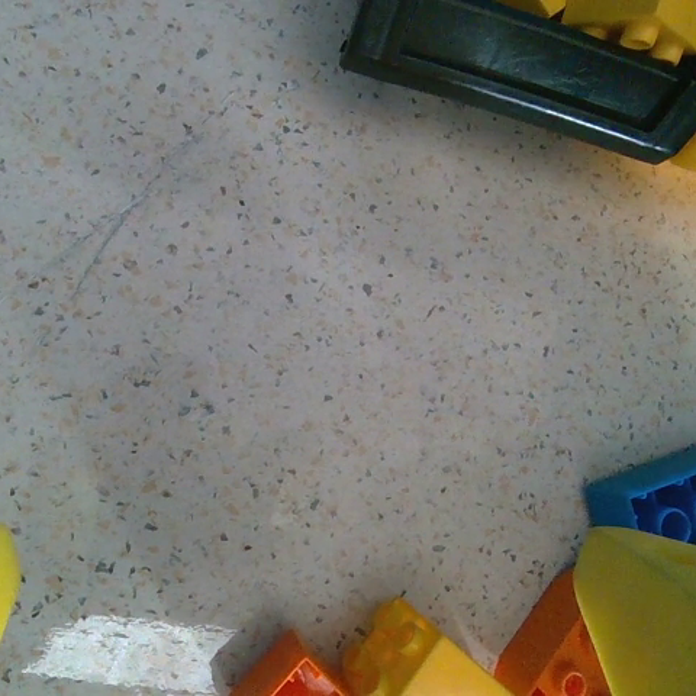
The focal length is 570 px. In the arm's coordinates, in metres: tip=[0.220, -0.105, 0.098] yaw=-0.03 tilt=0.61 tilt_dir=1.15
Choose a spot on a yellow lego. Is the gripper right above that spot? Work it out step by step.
Yellow lego: at (402, 654)
Spot straight below the gripper: (223, 479)
Offset right in the picture ≈ 0.049 m
Offset up in the picture ≈ -0.049 m
Picture right, in the arm's axes = (cos(yaw), sin(yaw)) = (cos(-0.03), sin(-0.03)) = (1.000, -0.030)
Picture up, in the arm's axes = (-sin(yaw), cos(yaw)) = (0.030, 1.000)
Move = offset right · picture right + offset up · picture up = 0.049 · (1.000, -0.030) + (-0.049) · (0.030, 1.000) = (0.048, -0.050) m
Goal = tip + move = (0.220, -0.105) + (0.048, -0.050) = (0.268, -0.155) m
Length of the move = √(0.048² + (-0.050)²) = 0.069 m
Lined up (within 0.02 m)? 0.069 ≥ 0.02, so no
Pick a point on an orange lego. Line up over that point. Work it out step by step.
Orange lego: at (556, 659)
Spot straight below the gripper: (223, 479)
Offset right in the picture ≈ 0.106 m
Offset up in the picture ≈ -0.058 m
Picture right, in the arm's axes = (cos(yaw), sin(yaw)) = (cos(-0.03), sin(-0.03)) = (1.000, -0.030)
Picture up, in the arm's axes = (-sin(yaw), cos(yaw)) = (0.030, 1.000)
Move = offset right · picture right + offset up · picture up = 0.106 · (1.000, -0.030) + (-0.058) · (0.030, 1.000) = (0.104, -0.061) m
Goal = tip + move = (0.220, -0.105) + (0.104, -0.061) = (0.324, -0.166) m
Length of the move = √(0.104² + (-0.061)²) = 0.121 m
Lined up before moving (within 0.02 m)? 0.121 ≥ 0.02, so no
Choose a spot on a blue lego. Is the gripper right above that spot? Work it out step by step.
Blue lego: at (680, 500)
Spot straight below the gripper: (223, 479)
Offset right in the picture ≈ 0.158 m
Offset up in the picture ≈ -0.009 m
Picture right, in the arm's axes = (cos(yaw), sin(yaw)) = (cos(-0.03), sin(-0.03)) = (1.000, -0.030)
Picture up, in the arm's axes = (-sin(yaw), cos(yaw)) = (0.030, 1.000)
Move = offset right · picture right + offset up · picture up = 0.158 · (1.000, -0.030) + (-0.009) · (0.030, 1.000) = (0.158, -0.014) m
Goal = tip + move = (0.220, -0.105) + (0.158, -0.014) = (0.378, -0.119) m
Length of the move = √(0.158² + (-0.014)²) = 0.159 m
Lined up (within 0.02 m)? 0.159 ≥ 0.02, so no
